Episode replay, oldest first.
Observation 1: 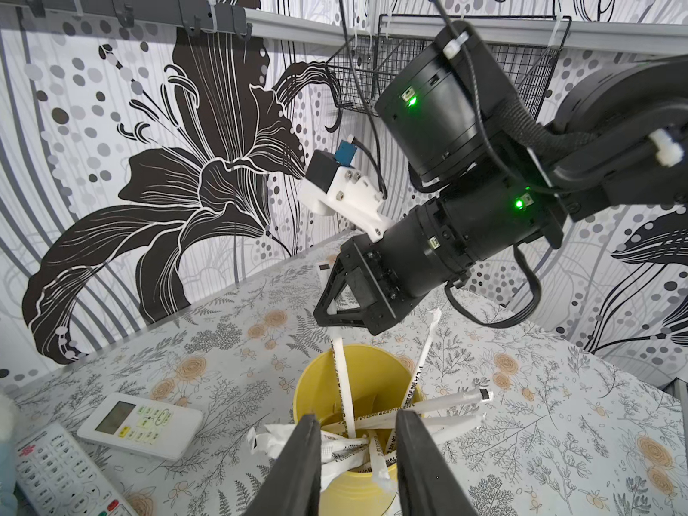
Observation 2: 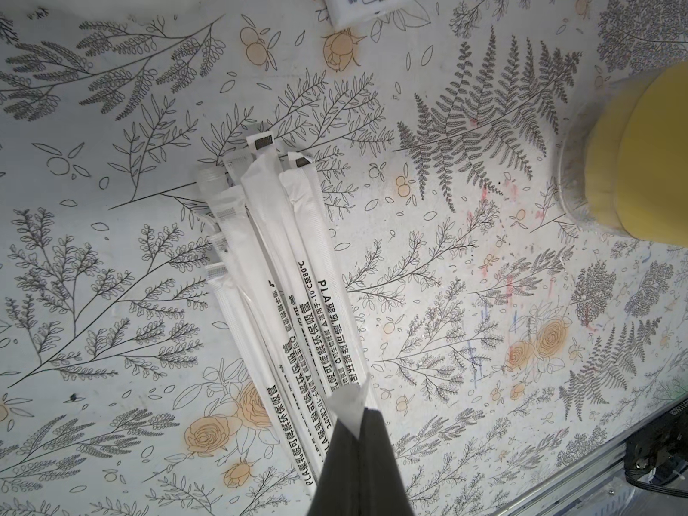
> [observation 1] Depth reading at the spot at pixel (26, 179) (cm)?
35.7 cm.
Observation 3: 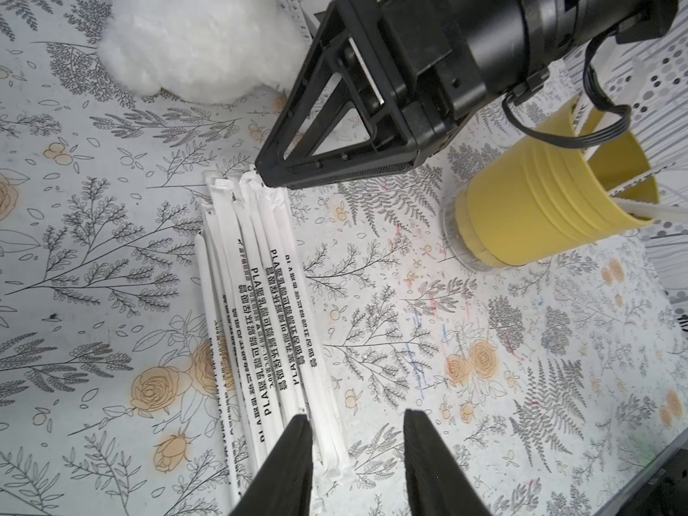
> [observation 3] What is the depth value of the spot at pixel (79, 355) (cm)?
19.0 cm.
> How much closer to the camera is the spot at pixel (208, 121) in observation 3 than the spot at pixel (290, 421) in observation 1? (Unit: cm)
12.0 cm.
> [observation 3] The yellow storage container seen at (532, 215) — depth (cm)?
24.2 cm.
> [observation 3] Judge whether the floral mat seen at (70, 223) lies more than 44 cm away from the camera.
No.
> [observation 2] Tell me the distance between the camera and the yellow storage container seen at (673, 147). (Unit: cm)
15.2 cm.
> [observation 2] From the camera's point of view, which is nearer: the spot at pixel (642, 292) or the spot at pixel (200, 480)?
The spot at pixel (200, 480).
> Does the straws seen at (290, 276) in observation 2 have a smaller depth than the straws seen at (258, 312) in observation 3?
Yes.
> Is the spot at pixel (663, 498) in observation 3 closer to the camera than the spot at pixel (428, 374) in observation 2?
No.
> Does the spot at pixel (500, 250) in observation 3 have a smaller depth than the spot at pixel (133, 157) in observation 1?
Yes.
